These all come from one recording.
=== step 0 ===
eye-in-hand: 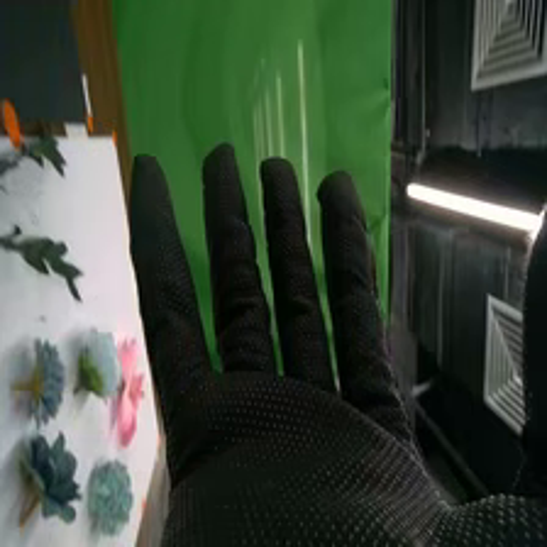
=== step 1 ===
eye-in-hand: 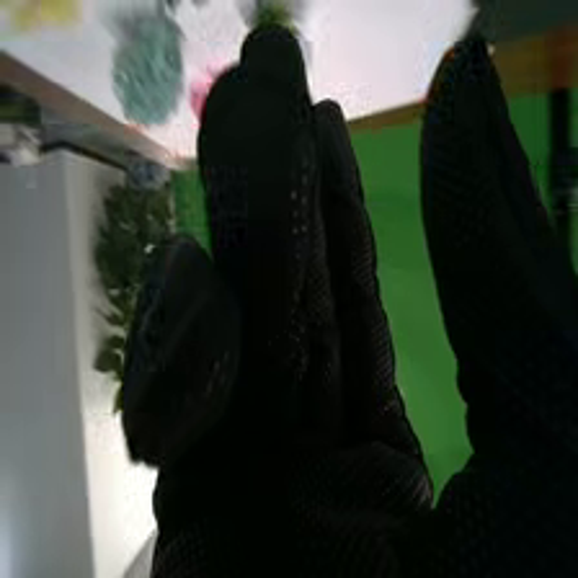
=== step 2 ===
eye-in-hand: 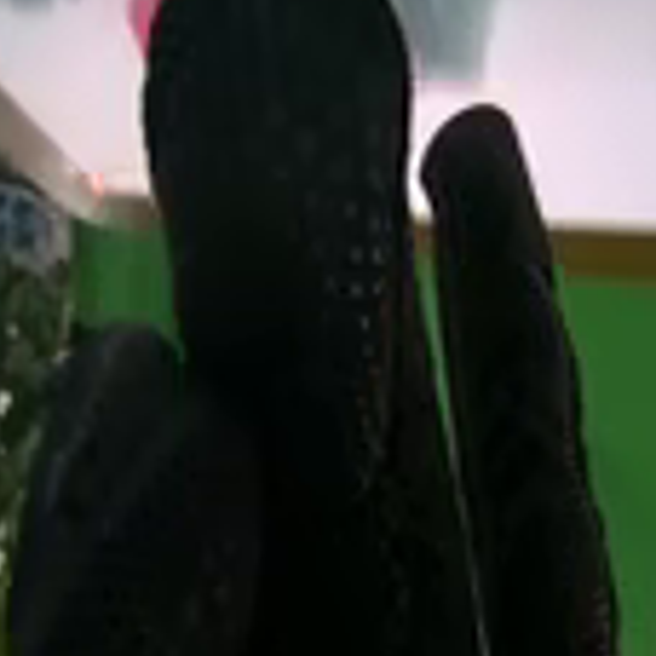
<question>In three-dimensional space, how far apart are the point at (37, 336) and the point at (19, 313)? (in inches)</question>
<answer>3.2 inches</answer>
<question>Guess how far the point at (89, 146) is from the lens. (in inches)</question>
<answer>11.1 inches</answer>
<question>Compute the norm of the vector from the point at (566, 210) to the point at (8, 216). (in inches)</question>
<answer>116.9 inches</answer>
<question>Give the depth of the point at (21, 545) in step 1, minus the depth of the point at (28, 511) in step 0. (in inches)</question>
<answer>92.2 inches</answer>
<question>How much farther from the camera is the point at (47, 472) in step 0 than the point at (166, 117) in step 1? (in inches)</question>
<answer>1.2 inches</answer>
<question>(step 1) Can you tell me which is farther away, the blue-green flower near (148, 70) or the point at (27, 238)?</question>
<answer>the point at (27, 238)</answer>
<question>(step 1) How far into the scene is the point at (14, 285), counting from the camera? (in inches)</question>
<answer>98.5 inches</answer>
